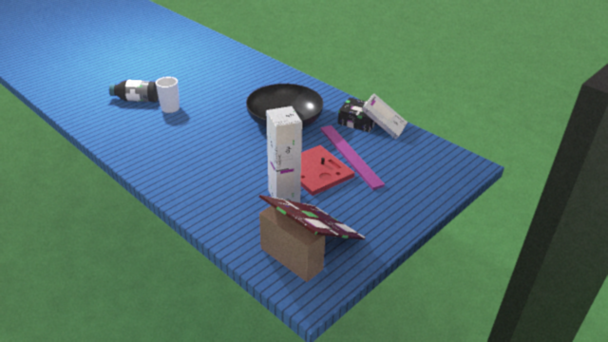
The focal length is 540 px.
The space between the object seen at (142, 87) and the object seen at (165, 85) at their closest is 18mm.
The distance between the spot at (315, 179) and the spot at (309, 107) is 284mm.
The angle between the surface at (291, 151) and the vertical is 0 degrees.
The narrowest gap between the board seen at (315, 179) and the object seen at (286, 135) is 16mm.
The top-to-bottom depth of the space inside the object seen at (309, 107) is 49mm.
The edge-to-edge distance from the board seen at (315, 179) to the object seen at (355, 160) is 13mm.
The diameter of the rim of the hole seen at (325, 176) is 26mm.
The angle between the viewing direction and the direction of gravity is 53 degrees.
